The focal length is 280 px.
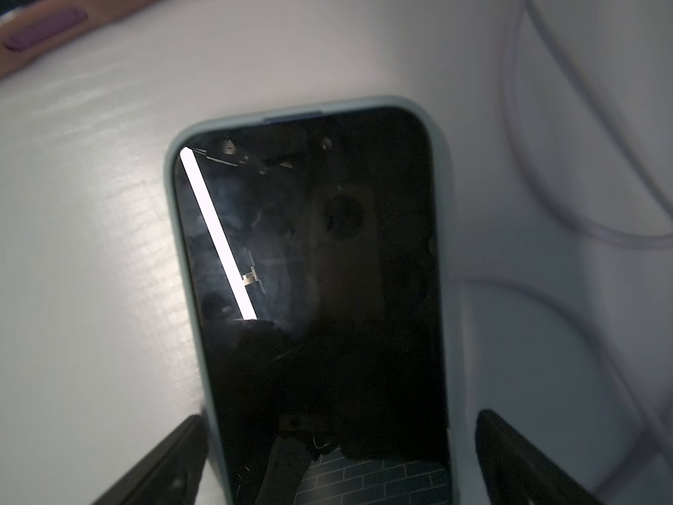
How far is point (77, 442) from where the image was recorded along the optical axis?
0.091m

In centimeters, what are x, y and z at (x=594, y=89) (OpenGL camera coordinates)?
(8.0, 4.7, -9.1)

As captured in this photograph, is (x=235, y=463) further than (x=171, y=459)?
Yes

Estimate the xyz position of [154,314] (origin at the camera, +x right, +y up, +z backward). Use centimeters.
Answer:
(-5.7, -1.8, -8.8)

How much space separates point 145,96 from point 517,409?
0.502ft

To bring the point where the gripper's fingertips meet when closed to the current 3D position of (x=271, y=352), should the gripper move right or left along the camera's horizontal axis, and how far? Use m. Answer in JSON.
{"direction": "left", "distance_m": 0.020}

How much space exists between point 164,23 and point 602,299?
15.9 centimetres

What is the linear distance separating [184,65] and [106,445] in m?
0.114

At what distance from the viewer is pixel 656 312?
0.101m

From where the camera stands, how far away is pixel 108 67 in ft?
0.257

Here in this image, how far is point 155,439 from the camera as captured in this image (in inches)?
3.65

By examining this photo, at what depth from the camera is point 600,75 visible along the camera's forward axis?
9.0 cm

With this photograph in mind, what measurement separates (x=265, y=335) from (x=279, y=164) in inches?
1.86

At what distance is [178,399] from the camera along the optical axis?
0.092m

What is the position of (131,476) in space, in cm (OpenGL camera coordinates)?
(-4.4, -4.5, -5.9)

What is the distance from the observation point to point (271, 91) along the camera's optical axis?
8.2 cm

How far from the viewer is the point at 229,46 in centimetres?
8.0

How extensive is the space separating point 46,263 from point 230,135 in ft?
0.218

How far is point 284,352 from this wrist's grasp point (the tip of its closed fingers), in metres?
0.030

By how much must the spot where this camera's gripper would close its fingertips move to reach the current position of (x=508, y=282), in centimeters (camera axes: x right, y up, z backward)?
(5.8, 4.4, -0.2)

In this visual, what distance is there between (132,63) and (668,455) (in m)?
0.225

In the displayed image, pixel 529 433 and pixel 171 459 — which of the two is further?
pixel 529 433

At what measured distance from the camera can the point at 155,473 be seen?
61 millimetres
